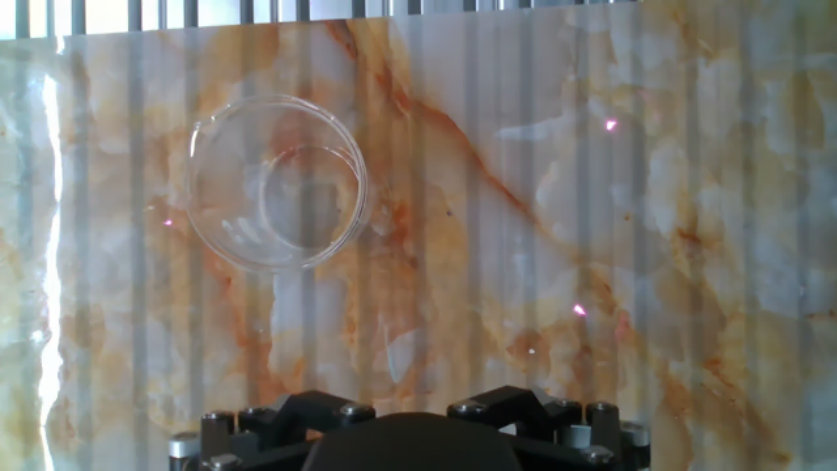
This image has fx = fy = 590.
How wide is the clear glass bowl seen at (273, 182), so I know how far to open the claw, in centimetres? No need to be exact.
About 13cm across.
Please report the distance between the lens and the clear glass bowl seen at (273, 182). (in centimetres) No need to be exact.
The camera is 43cm from the clear glass bowl seen at (273, 182).
